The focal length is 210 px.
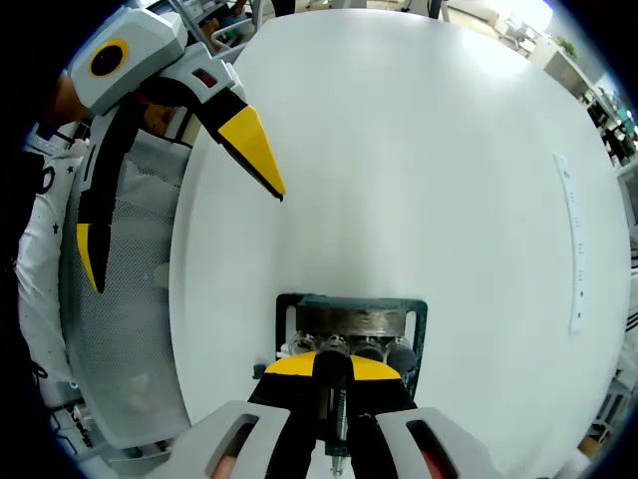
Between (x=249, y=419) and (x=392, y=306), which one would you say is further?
(x=392, y=306)

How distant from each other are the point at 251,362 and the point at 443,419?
0.197 meters

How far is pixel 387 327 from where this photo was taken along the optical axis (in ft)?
0.453

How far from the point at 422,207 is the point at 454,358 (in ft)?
0.518

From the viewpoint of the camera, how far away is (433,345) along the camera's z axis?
0.572 ft

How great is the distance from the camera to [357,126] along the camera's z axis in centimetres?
20.6

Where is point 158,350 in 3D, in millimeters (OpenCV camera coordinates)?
(-248, 141, 209)

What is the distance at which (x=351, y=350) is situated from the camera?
5.16 inches

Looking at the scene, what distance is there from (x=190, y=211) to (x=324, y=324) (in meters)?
0.211

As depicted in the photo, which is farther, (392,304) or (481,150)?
(481,150)

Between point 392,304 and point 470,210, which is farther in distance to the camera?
point 470,210

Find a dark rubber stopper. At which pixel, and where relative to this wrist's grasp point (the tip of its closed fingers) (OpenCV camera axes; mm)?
(332, 363), offset (-2, 0, -19)

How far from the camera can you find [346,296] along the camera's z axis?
189 millimetres

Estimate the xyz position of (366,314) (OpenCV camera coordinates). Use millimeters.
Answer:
(26, 43, 142)

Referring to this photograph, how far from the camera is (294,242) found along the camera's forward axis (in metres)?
0.200

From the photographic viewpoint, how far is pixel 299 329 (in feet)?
0.476

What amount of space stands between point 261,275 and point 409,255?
0.142 meters

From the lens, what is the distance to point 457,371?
0.547 feet
